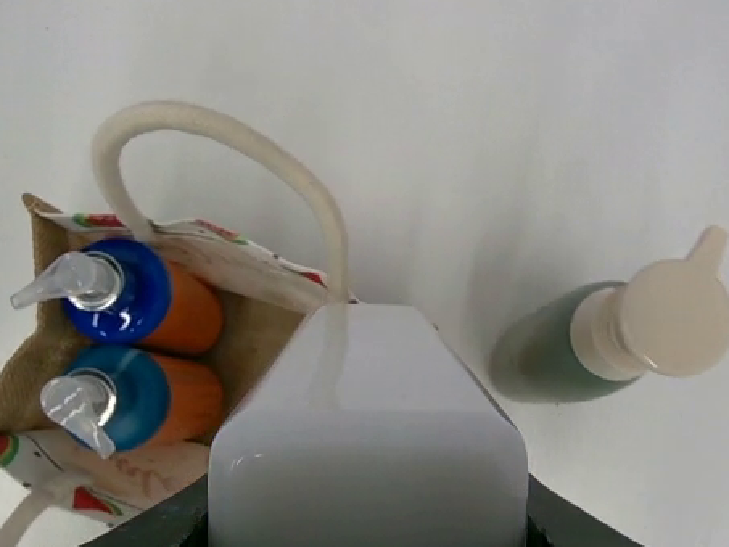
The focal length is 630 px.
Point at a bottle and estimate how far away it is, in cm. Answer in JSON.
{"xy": [126, 296], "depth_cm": 31.0}
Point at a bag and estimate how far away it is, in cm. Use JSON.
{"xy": [23, 438], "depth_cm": 32.0}
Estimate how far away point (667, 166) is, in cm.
47.0
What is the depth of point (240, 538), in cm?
8.8
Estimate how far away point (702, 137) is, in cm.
47.3
